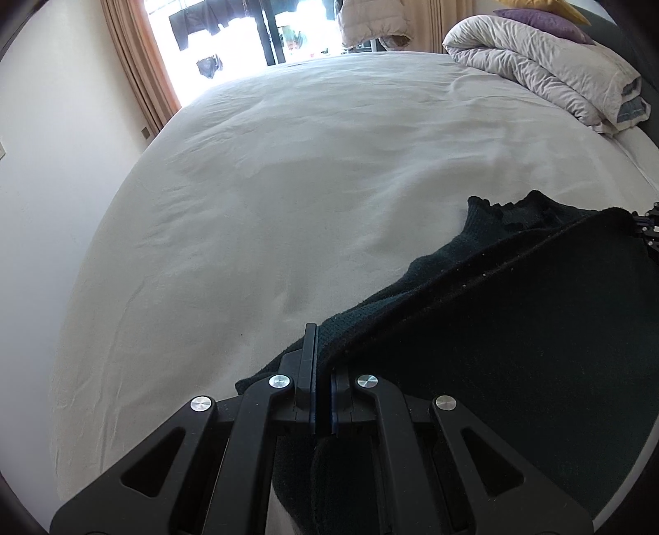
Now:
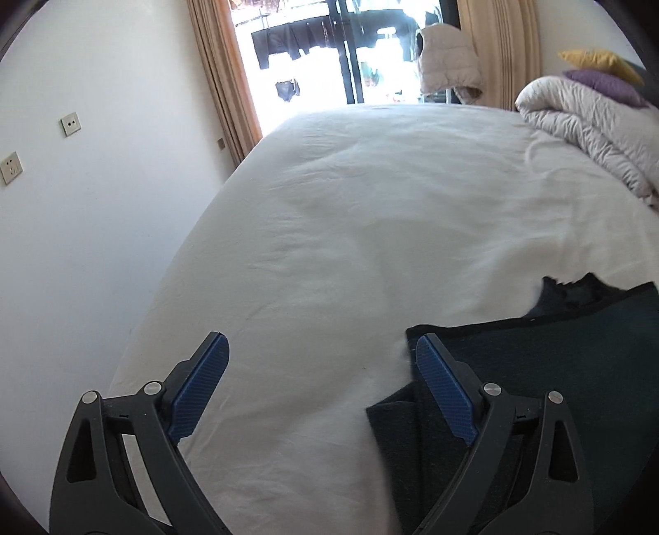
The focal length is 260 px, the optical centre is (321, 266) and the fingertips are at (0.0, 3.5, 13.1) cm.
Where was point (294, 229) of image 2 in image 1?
[181, 197]
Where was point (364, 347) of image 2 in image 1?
[239, 308]
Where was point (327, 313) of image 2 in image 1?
[202, 277]
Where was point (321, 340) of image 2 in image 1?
[195, 308]
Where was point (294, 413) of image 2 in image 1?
[176, 394]
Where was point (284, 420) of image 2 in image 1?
[169, 403]
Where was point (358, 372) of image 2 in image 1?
[235, 339]
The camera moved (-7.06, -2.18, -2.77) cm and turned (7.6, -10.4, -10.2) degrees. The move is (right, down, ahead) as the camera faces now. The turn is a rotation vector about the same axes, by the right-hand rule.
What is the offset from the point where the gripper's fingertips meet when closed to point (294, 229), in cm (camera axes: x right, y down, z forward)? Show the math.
Same point in image 1: (181, 197)
Lens distortion: too large to triangulate
Depth ≈ 34.6 cm
Right of the camera ≈ -3.7 cm
Down from the camera ≈ -5.1 cm
Offset = (right, down, depth) - fingertips = (-3.7, -5.1, 34.6) - (0.0, 3.5, 13.1) = (-3.7, -8.6, 21.5) cm
Between the fingers? no
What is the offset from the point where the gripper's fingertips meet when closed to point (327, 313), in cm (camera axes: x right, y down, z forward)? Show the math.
Same point in image 1: (202, 277)
Lens distortion: too large to triangulate
Depth ≈ 24.2 cm
Right of the camera = (x - centre x) × depth / focal length = (327 - 321) × 24.2 / 260 = 0.6 cm
Down from the camera = (y - centre y) × depth / focal length = (313 - 266) × 24.2 / 260 = 4.4 cm
Offset = (right, down, depth) - fingertips = (0.6, 4.4, 24.2) - (0.0, 3.5, 13.1) = (0.6, 0.9, 11.1) cm
Between the fingers? no
